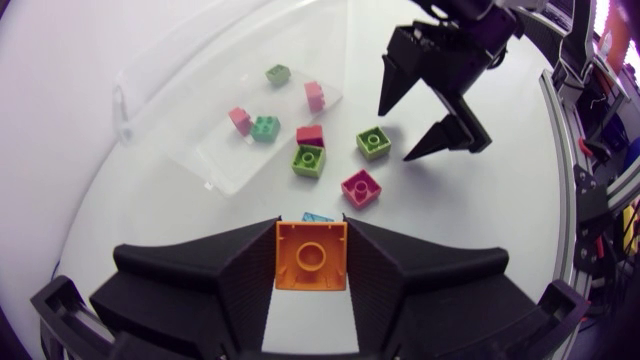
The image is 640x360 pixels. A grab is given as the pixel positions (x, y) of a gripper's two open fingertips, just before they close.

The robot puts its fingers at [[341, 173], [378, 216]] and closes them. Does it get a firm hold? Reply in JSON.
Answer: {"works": true}

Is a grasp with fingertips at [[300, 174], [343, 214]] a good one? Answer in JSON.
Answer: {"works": false, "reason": "misses"}

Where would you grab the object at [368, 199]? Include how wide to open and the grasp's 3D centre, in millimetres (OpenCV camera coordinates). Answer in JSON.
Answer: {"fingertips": [[341, 207], [379, 179]], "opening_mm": 55, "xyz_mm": [56, 34, 248]}

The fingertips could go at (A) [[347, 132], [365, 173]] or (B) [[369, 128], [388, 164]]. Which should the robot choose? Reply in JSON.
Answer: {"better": "B", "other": "blocked"}

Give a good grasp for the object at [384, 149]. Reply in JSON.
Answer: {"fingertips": [[357, 128], [390, 168]]}

